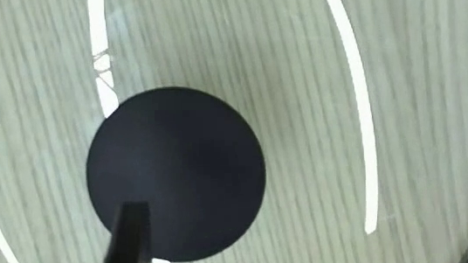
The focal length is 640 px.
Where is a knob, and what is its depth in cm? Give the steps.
Position in the image: (175, 173)
Edge pixels: (101, 123), (253, 222)
Size in pixels = √((253 − 101)² + (222 − 123)²) = 181 px
Real size ≈ 5.8 cm
Depth = focal length × real size / size in pixels = 640 × 5.8 / 181 = 20.5 cm
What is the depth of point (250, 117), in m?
0.27
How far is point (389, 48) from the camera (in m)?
0.26
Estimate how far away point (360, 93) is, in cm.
26.3
